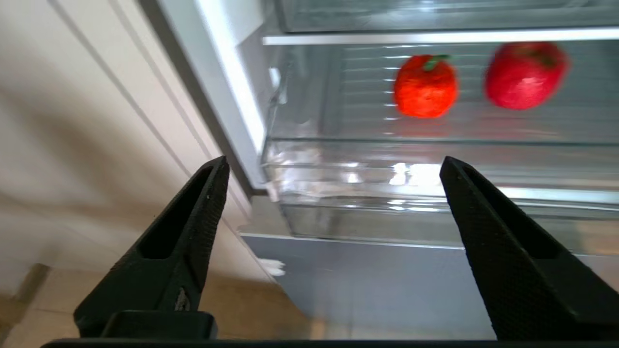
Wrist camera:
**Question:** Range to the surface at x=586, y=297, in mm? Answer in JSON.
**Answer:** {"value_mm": 64}

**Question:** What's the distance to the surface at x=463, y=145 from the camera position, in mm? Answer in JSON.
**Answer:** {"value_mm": 358}

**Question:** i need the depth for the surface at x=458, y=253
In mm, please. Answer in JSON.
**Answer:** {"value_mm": 372}

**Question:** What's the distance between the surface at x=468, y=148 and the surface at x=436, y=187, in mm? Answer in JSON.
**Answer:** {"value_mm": 59}

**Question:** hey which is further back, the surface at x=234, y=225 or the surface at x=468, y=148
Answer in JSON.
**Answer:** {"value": "surface at x=234, y=225"}

